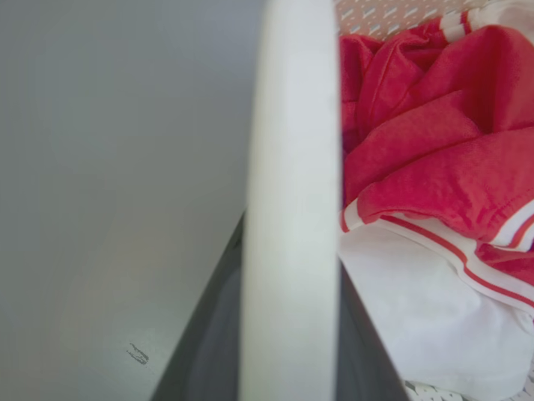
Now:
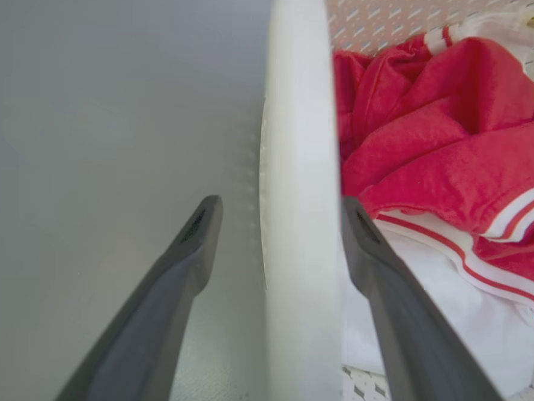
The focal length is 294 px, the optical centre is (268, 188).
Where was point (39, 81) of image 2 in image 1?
[95, 123]
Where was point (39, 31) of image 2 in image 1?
[95, 92]
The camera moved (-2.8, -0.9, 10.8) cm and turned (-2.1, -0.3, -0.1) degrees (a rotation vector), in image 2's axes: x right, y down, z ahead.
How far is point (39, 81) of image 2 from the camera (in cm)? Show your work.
Same point in image 1: (95, 123)
Lens distortion: too large to triangulate
Estimated depth ≈ 17.1 cm
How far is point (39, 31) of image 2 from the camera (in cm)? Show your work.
Same point in image 1: (95, 92)
Lens distortion: too large to triangulate
Estimated depth ≈ 17.0 cm
